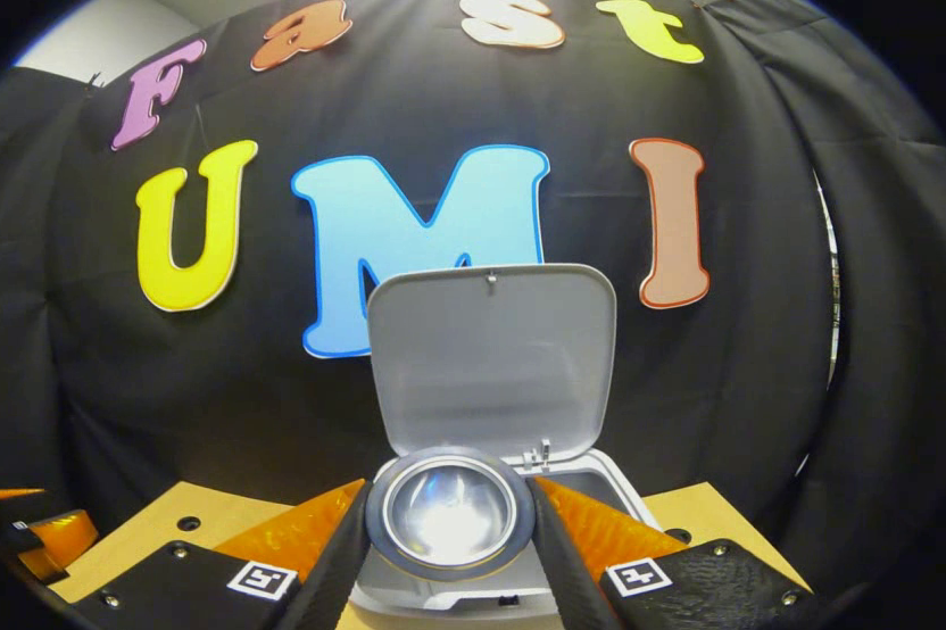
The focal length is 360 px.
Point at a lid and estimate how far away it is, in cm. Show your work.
Position in the image: (492, 337)
Edges: (372, 361), (612, 361)
Size in the image = 612 - 372 = 240 px
Real size ≈ 18.6 cm
Distance = focal length * real size / size in the image = 360 * 18.6 / 240 = 27.9 cm
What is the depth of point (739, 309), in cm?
45.0
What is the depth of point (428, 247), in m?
0.440
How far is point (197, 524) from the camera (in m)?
0.454
